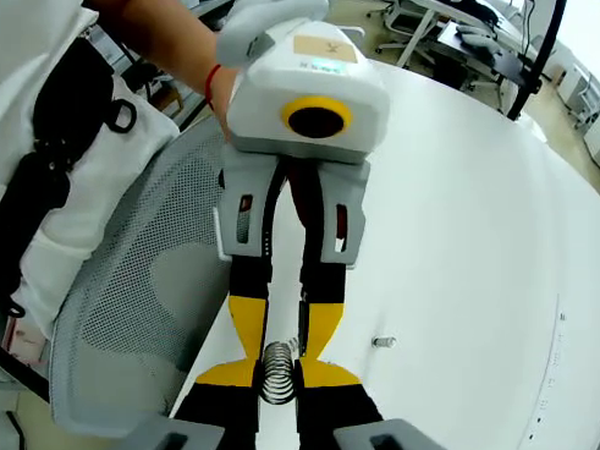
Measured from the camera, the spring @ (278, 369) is 103 millimeters away.
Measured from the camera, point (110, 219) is 225 millimeters away.
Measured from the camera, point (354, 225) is 147 millimeters away.
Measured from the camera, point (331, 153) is 135 millimeters away.
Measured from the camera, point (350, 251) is 145 millimeters away.
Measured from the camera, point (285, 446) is 235 millimeters away.
